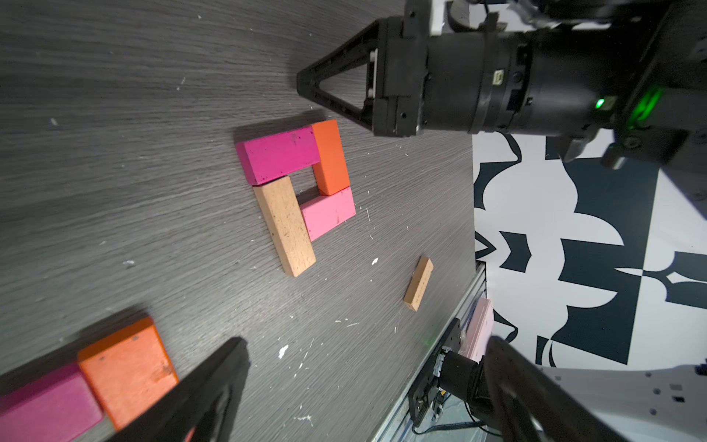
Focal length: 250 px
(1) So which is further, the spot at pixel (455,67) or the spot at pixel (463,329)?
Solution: spot at pixel (463,329)
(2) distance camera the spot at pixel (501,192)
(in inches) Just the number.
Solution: 23.8
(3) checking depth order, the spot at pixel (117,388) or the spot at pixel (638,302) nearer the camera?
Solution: spot at pixel (117,388)
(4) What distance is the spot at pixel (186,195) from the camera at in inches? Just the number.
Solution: 6.1
